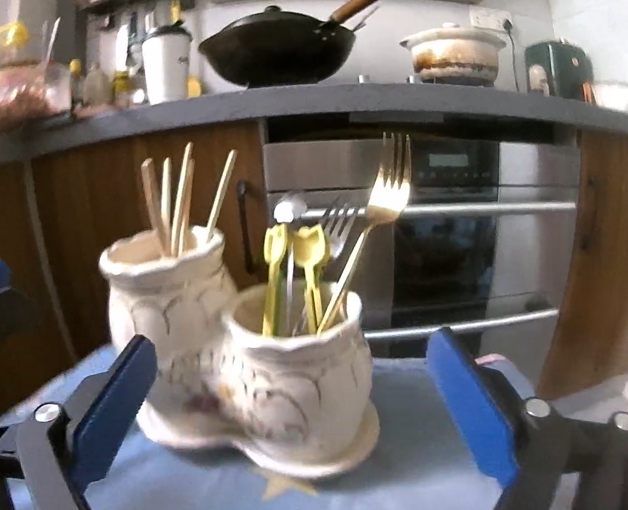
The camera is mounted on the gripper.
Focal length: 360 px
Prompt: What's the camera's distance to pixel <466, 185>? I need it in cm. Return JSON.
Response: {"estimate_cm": 54.7}

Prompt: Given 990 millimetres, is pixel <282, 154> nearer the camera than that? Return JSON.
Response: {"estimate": true}

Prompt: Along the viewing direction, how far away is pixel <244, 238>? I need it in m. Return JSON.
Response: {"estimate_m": 0.553}

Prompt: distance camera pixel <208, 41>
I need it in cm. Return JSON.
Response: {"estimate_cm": 62.4}

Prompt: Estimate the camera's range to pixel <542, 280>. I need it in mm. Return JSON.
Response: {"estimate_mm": 600}

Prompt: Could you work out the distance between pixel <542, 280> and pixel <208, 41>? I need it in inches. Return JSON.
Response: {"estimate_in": 32.9}

